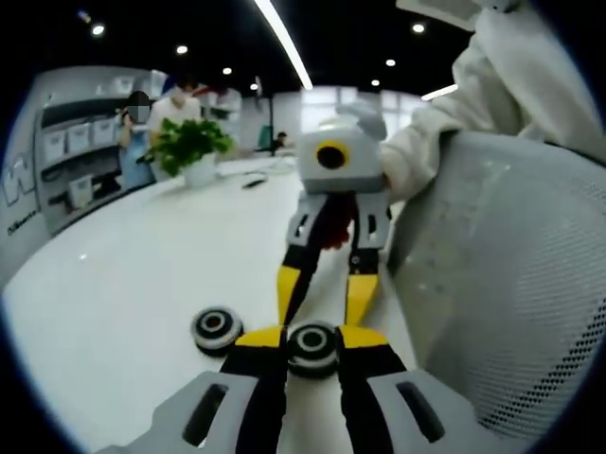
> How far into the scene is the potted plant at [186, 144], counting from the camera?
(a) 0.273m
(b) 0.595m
b
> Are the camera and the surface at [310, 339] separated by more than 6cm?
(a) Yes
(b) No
a
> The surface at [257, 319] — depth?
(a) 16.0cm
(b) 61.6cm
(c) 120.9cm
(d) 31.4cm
a
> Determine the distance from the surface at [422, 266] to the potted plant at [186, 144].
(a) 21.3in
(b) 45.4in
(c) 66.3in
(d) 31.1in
d
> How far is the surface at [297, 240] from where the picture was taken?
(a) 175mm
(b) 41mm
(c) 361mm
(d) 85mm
a
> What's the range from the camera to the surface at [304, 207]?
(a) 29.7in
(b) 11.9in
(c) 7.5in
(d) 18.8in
c
